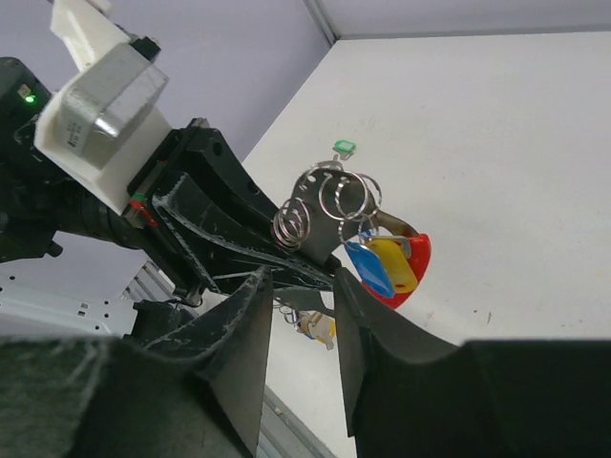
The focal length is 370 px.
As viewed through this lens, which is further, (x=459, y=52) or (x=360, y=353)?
(x=459, y=52)

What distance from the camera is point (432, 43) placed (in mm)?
728

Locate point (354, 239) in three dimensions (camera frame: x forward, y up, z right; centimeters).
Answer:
(19.7, -0.4, 2.5)

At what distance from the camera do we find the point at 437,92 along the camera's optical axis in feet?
2.142

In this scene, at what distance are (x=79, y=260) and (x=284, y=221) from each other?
70.7cm

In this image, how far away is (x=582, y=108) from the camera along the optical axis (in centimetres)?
49.9

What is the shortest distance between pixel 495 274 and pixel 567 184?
0.146 meters

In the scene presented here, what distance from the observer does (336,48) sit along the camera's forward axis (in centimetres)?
90.2

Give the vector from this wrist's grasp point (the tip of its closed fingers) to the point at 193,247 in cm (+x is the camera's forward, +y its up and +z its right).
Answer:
(6.3, 0.8, -6.4)

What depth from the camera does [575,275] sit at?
0.404 metres

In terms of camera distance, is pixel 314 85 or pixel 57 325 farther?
pixel 314 85

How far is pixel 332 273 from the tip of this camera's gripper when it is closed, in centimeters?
8.6

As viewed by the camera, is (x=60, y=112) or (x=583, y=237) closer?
(x=60, y=112)

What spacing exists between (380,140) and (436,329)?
1.163 ft

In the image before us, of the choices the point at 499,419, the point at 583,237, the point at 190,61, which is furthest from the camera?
the point at 190,61

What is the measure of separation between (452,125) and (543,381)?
24.93 inches

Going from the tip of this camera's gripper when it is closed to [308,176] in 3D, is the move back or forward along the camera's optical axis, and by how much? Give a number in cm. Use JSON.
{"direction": "forward", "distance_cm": 3.5}

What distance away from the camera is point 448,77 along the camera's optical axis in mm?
659

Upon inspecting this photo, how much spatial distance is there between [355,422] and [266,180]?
28.05 inches

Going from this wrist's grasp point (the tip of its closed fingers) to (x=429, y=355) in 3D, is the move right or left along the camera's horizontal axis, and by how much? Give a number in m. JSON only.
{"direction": "right", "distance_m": 0.023}

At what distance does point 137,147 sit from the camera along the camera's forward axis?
0.190 metres

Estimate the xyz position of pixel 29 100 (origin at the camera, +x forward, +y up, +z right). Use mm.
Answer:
(193, 69, -146)

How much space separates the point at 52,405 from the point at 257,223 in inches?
7.80

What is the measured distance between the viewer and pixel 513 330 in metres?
0.407

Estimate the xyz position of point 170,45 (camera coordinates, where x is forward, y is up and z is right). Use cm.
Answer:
(72.4, 36.6, -26.8)

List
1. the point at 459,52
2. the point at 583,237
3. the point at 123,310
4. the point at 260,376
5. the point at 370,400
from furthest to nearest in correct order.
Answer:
the point at 459,52, the point at 123,310, the point at 583,237, the point at 260,376, the point at 370,400

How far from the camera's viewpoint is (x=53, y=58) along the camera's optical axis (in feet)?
2.003
